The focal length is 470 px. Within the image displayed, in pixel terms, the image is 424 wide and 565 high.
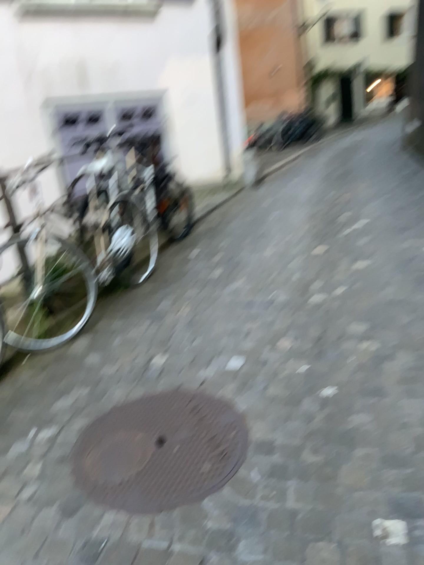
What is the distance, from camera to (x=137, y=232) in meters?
3.74

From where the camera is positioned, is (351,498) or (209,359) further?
(209,359)

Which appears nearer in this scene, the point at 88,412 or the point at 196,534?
the point at 196,534

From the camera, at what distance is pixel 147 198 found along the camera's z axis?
4.15 m

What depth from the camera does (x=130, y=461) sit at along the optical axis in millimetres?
1883

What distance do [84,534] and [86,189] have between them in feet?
8.89

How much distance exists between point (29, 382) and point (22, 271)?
0.69 metres

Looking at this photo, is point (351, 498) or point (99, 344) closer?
point (351, 498)

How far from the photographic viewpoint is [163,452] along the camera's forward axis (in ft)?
6.29

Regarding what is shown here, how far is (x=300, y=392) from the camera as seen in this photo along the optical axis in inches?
85.8

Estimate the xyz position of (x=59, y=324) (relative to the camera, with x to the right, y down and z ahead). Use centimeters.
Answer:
(-102, 32, 316)

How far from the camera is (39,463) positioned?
6.32 feet

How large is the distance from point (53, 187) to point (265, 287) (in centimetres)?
161

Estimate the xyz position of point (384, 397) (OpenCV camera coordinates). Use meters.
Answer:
(0.76, 0.53, 2.07)

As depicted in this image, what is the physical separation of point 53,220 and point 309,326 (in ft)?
5.84

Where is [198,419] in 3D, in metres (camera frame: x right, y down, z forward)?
(-0.05, 0.64, 2.10)

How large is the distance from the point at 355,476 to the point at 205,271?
2476 mm

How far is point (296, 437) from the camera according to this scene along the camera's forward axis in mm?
1900

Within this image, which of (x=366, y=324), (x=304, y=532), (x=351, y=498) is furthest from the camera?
(x=366, y=324)

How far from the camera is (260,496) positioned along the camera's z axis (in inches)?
64.1

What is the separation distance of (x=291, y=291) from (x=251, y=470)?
1.74 m

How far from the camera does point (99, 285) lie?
346 centimetres

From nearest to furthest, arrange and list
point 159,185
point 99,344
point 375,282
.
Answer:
point 99,344, point 375,282, point 159,185
